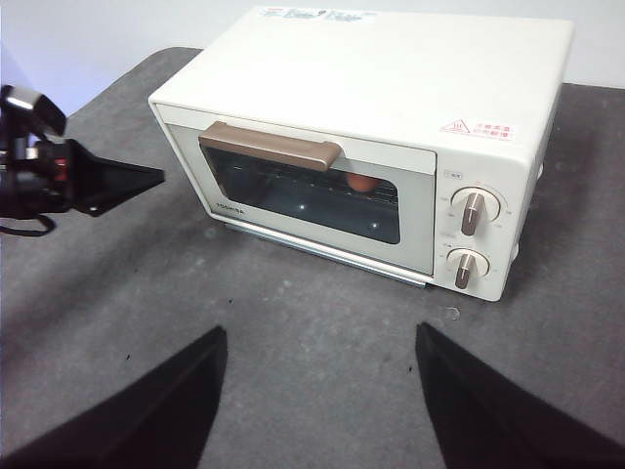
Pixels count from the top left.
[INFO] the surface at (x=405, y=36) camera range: 43.0cm.
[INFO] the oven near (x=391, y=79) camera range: 38.6cm.
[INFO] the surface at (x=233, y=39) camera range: 49.1cm.
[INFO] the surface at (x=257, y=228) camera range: 54.7cm.
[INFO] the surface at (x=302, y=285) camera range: 50.8cm.
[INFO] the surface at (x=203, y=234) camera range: 59.0cm.
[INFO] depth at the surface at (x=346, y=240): 47.7cm.
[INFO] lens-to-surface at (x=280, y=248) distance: 55.2cm.
